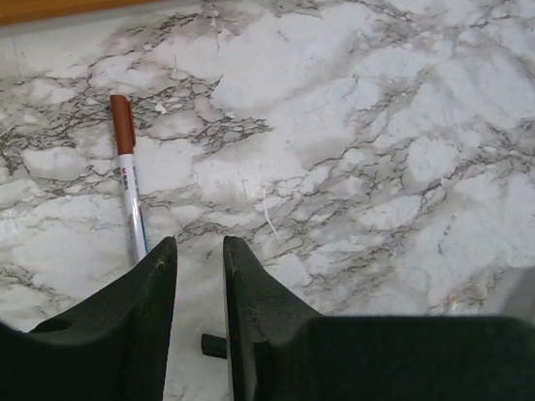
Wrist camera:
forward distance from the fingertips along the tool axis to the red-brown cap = 15 cm
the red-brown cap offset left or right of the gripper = left 6 cm
